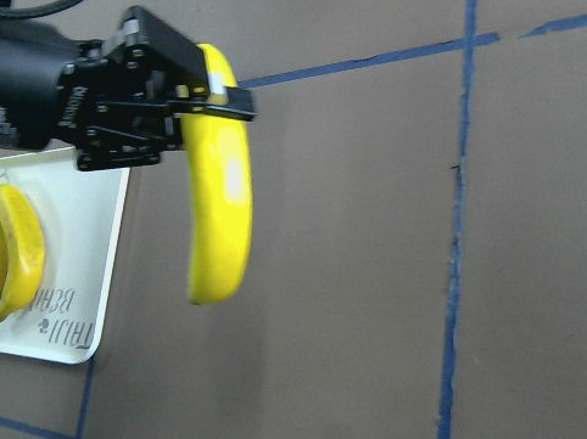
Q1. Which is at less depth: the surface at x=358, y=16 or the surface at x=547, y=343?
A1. Going with the surface at x=547, y=343.

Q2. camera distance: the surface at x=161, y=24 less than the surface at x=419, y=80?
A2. yes

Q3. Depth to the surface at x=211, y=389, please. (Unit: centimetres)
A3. It's 53.6cm away.

